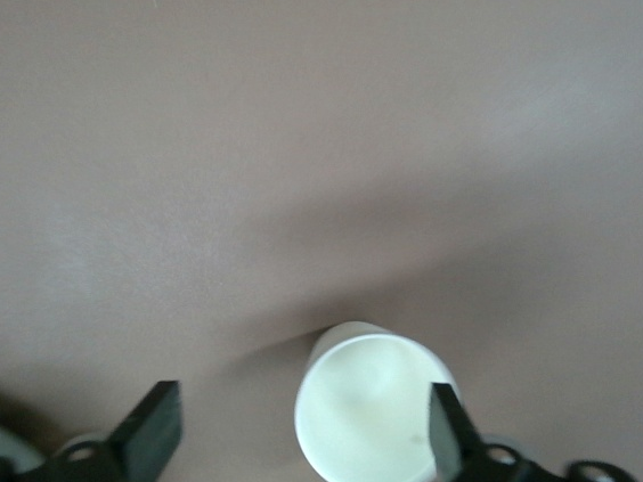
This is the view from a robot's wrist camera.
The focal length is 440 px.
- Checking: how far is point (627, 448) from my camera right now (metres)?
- approx. 0.295 m
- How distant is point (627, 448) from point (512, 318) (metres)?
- approx. 0.123 m
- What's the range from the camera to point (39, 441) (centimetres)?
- approx. 27.2 cm
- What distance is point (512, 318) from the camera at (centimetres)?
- approx. 28.8 cm
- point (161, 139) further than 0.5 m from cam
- no
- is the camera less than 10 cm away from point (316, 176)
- no
